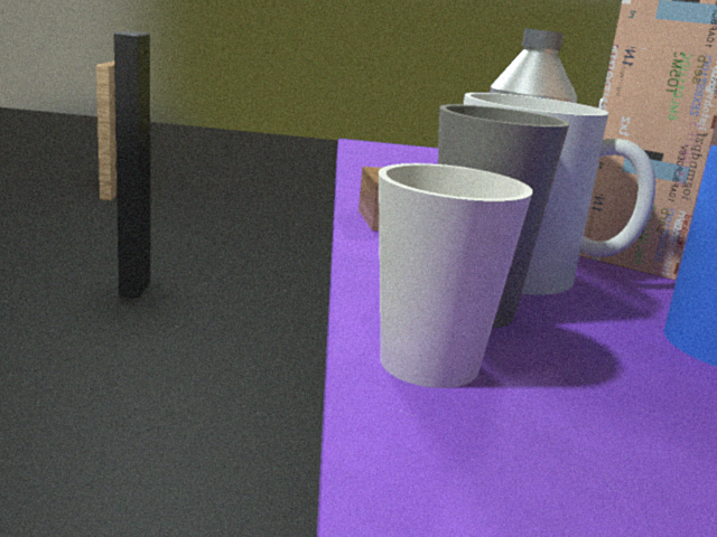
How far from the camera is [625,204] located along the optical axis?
48.6 cm

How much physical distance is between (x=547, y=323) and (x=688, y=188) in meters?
0.160

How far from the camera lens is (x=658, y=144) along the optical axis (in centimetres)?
46.6

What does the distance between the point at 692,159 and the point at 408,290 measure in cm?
26.8

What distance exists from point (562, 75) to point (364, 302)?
272mm

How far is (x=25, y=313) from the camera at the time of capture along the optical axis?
1934 mm

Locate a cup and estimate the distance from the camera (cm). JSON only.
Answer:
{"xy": [443, 266], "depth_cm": 28.3}

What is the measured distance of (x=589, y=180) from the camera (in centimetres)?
41.9

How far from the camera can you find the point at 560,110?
0.464 m

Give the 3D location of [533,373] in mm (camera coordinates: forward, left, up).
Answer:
(329, -82, -49)

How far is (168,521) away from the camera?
4.013 ft

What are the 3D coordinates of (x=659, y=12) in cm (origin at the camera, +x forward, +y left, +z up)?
(44.7, -19.2, 16.3)

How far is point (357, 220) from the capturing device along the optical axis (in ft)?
1.790

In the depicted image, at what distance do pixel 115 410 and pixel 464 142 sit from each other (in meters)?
1.366

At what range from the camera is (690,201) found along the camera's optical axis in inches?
18.23
